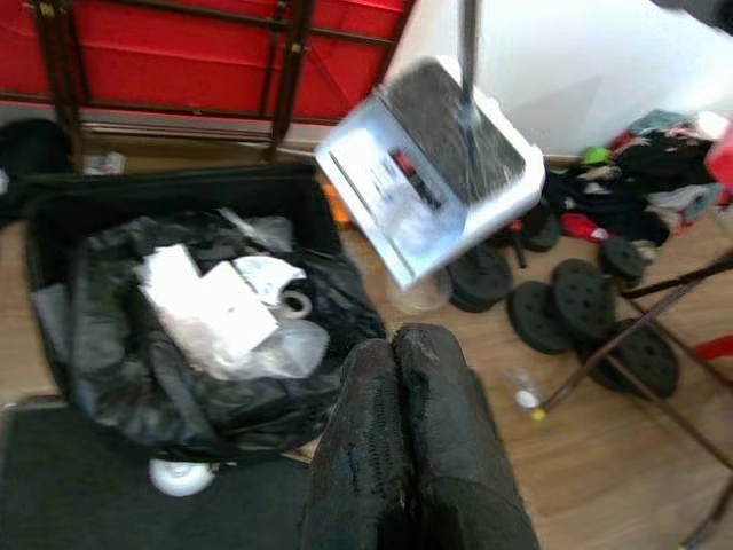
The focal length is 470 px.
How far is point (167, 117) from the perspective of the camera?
963mm

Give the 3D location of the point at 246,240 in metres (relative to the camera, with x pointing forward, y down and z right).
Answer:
(0.841, -0.061, -0.224)

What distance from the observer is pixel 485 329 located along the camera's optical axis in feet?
3.957

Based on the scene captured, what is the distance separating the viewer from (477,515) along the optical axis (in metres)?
0.061

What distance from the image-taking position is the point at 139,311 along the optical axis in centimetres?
72.0

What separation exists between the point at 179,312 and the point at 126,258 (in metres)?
0.125

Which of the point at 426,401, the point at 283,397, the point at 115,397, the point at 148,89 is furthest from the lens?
the point at 148,89

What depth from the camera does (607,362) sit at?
120.4 centimetres

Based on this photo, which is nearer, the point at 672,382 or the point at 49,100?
the point at 49,100

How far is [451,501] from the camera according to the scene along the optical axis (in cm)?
6.1

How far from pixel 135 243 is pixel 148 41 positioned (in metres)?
0.371

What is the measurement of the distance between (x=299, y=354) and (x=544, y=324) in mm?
733

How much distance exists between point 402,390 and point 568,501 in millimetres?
1141

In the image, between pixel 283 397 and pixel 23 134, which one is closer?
pixel 283 397

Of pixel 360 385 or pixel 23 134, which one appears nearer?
pixel 360 385

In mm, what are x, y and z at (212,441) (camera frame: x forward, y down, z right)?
(692, 249, -236)

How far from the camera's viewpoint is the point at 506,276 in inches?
48.83

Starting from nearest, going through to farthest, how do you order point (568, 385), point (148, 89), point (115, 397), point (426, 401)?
point (426, 401) < point (115, 397) < point (148, 89) < point (568, 385)

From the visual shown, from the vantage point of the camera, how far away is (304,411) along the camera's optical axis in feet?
2.661

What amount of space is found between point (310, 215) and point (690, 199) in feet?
4.405

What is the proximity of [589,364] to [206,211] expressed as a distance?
0.907 meters

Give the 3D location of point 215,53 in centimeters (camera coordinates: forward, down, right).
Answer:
(88.5, -41.9, -29.5)

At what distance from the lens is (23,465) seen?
2.401 feet
